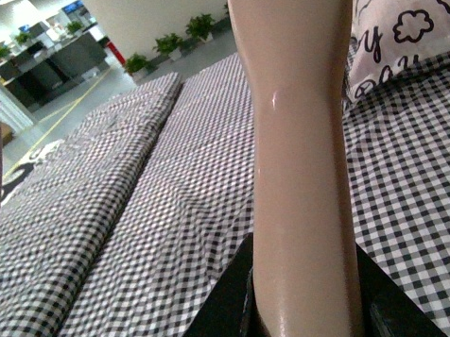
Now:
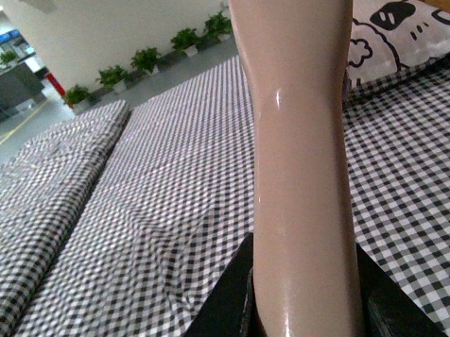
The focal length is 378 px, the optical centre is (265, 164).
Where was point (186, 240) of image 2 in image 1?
[229, 223]
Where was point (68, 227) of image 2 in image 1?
[122, 200]
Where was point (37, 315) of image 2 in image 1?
[94, 285]
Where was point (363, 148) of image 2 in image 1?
[417, 133]
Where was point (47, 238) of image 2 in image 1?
[103, 211]
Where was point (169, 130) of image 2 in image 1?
[218, 105]
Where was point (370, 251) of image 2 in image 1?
[416, 252]
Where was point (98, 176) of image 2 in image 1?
[151, 151]
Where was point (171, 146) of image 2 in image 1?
[219, 122]
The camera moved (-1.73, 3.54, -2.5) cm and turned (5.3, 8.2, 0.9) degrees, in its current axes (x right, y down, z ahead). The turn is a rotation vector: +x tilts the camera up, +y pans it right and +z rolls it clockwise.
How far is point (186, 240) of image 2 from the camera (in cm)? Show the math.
Match in image 1: (229, 223)
Lens distortion: small
With the camera's turn undone = (229, 223) rotated by (-5.3, -8.2, -0.9) degrees = (173, 262)
Shift in y = 262 - 240 = 22 px
Pixels from centre = 262 - 164 = 98 px
Depth = (focal length * move down - pixels from centre * move ahead) / shift = (378 * 3.54 - 98 * (-2.5)) / 22 = (1338.12 - (-245)) / 22 = 1583.12 / 22 = 72.0 cm
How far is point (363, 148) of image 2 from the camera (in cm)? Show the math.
Match in image 1: (417, 133)
Lens distortion: small
With the camera's turn undone = (417, 133) rotated by (-5.3, -8.2, -0.9) degrees = (357, 167)
Shift in y = 167 - 148 = 19 px
Pixels from centre = 167 - 164 = 3 px
Depth = (focal length * move down - pixels from centre * move ahead) / shift = (378 * 3.54 - 3 * (-2.5)) / 19 = (1338.12 - (-7.5)) / 19 = 1345.62 / 19 = 70.8 cm
